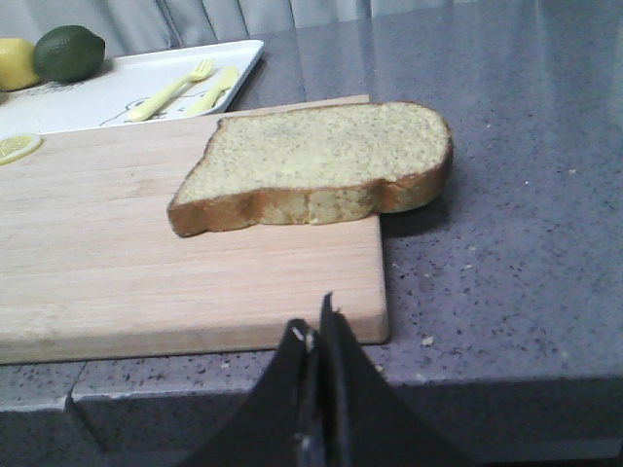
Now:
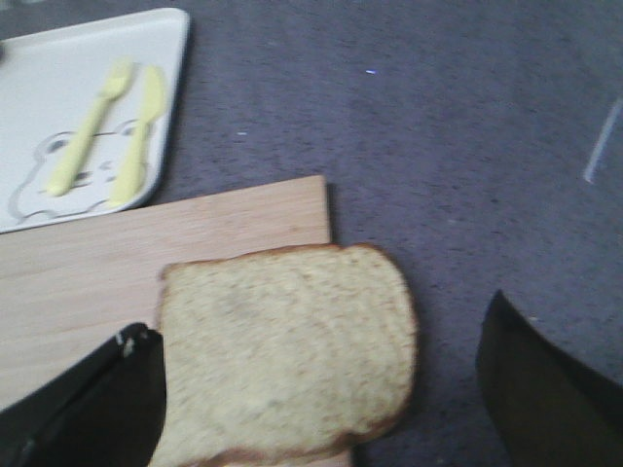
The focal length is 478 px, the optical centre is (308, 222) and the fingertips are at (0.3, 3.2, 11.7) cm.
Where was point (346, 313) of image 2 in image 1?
[383, 130]
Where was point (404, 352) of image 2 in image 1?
[436, 145]
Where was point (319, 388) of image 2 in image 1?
[353, 160]
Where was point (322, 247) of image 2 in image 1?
[364, 104]
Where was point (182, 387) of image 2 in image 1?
[227, 165]
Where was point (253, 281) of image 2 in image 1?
[299, 120]
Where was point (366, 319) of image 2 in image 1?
[401, 132]
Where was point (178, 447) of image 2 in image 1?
[217, 188]
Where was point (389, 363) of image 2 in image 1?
[422, 150]
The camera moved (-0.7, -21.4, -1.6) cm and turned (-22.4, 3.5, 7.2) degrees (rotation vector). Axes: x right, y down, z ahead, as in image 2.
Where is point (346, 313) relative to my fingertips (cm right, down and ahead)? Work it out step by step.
Match in image 1: (383, 130)
Lens distortion: small
Corrected for the turn = (383, 130) rotated by (22.4, -3.5, -7.2) degrees = (336, -99)
Shift in y = -99 − 313 = -412 px
Pixels from centre = -99 − 222 = -321 px
Depth = (focal length × move down − pixels from centre × move ahead) / shift = (478 × (-21.4) − (-321) × (-1.6)) / (-412) = (-10229.2 − 513.6) / (-412) = -10742.8 / (-412) = 26.1 cm
Right of the camera = (x − centre x) × depth / focal length = (346 − 308) × 26.1 / 478 = 2.1 cm
Down from the camera = (y − centre y) × depth / focal length = (313 − 222) × 26.1 / 478 = 5.0 cm
From the fingertips = (right, down, depth) − fingertips = (2.1, 5.0, 26.1) − (0.3, 3.2, 11.7) = (1.8, 1.8, 14.4) cm
Between the fingers? no
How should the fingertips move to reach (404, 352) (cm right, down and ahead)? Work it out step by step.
Match in image 1: (436, 145)
Lens distortion: small
Corrected for the turn = (436, 145) rotated by (22.4, -3.5, -7.2) degrees = (398, -85)
Shift in y = -85 − 352 = -437 px
Pixels from centre = -85 − 222 = -307 px
Depth = (focal length × move down − pixels from centre × move ahead) / shift = (478 × (-21.4) − (-307) × (-1.6)) / (-437) = (-10229.2 − 491.2) / (-437) = -10720.4 / (-437) = 24.5 cm
Right of the camera = (x − centre x) × depth / focal length = (404 − 308) × 24.5 / 478 = 4.9 cm
Down from the camera = (y − centre y) × depth / focal length = (352 − 222) × 24.5 / 478 = 6.7 cm
From the fingertips = (right, down, depth) − fingertips = (4.9, 6.7, 24.5) − (0.3, 3.2, 11.7) = (4.6, 3.5, 12.8) cm
Between the fingers? no
